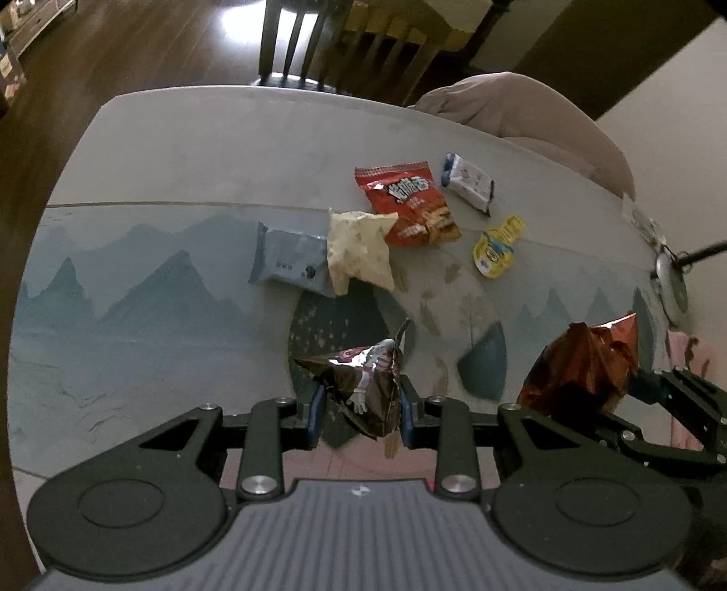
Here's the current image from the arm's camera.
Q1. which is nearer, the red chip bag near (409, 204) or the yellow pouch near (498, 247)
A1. The red chip bag

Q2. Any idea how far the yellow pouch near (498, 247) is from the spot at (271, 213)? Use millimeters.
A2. 260 millimeters

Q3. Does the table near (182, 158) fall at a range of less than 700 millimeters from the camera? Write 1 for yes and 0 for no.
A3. 1

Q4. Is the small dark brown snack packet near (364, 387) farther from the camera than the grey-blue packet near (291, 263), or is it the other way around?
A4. The grey-blue packet

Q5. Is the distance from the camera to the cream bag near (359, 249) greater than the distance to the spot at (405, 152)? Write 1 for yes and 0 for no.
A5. 0

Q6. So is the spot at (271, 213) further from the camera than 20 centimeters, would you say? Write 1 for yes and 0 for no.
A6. 1

